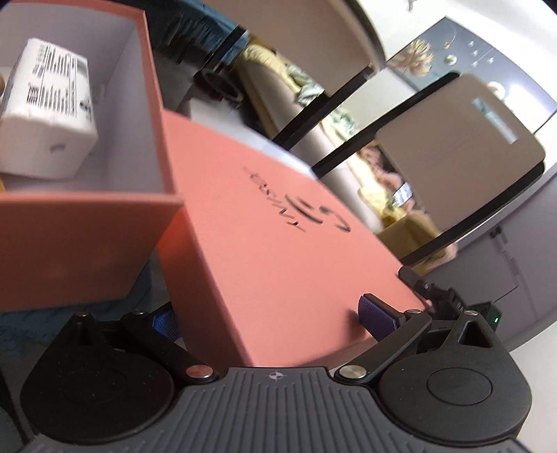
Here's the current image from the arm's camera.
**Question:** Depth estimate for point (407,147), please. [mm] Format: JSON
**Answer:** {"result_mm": 510}

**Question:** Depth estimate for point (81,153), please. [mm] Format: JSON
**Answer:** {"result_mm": 153}

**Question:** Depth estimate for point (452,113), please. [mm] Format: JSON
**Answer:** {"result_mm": 446}

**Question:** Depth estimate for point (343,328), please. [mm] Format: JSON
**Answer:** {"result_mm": 127}

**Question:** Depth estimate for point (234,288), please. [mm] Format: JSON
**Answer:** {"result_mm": 103}

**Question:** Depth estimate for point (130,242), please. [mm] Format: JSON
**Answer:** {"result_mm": 102}

